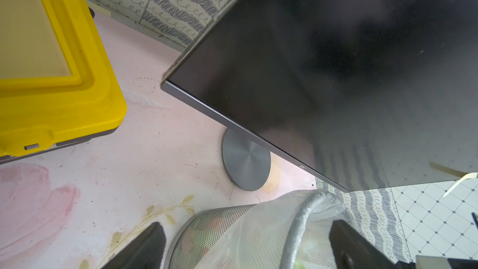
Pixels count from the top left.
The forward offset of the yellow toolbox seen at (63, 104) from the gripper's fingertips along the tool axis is 7.2 cm.
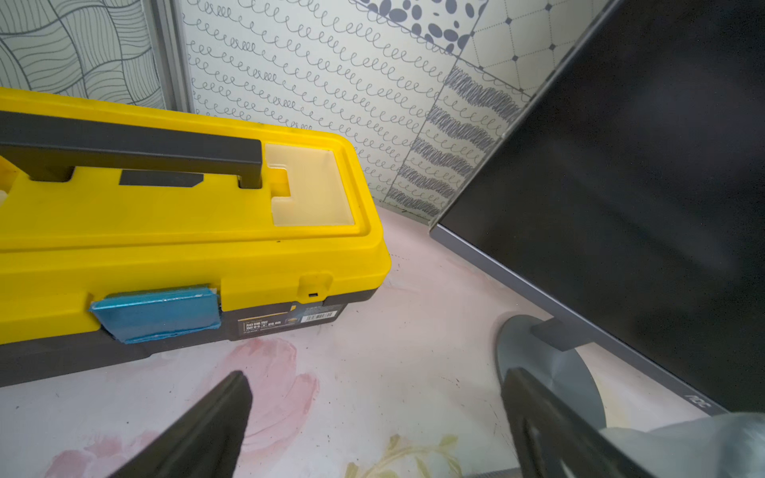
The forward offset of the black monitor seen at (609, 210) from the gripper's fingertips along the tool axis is 11.1 cm.
